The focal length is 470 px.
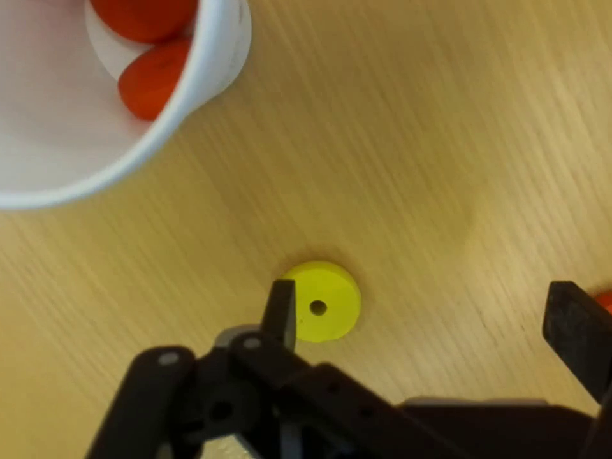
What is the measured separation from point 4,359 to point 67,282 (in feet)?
0.178

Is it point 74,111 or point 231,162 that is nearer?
point 74,111

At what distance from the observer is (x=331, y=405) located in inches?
3.37

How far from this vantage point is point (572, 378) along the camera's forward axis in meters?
0.214

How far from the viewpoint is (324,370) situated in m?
0.096

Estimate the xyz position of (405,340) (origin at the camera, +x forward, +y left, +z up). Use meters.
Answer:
(0.214, -0.046, -0.051)

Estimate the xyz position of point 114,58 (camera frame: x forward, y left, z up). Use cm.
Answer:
(18.1, 7.2, 6.4)

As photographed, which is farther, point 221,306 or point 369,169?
point 221,306

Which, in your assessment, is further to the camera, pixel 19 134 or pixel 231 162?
pixel 231 162

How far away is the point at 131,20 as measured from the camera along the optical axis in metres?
0.167

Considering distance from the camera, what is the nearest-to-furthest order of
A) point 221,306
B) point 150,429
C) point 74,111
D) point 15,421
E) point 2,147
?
1. point 150,429
2. point 2,147
3. point 74,111
4. point 221,306
5. point 15,421

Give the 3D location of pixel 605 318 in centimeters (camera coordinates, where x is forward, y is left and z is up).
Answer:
(12.4, -8.3, -2.5)

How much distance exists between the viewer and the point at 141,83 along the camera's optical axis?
0.160m

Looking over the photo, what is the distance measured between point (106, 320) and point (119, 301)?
0.012 m

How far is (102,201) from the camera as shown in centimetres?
20.5

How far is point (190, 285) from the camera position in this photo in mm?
214

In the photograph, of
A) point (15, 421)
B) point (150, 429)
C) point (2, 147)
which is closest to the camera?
point (150, 429)

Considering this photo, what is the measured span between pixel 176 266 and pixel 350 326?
0.268 feet

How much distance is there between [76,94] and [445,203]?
14.2cm

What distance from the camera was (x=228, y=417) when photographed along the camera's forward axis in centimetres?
11.6

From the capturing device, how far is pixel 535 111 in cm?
18.2

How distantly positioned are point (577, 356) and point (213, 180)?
0.148 metres

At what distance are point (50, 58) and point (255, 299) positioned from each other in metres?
0.119
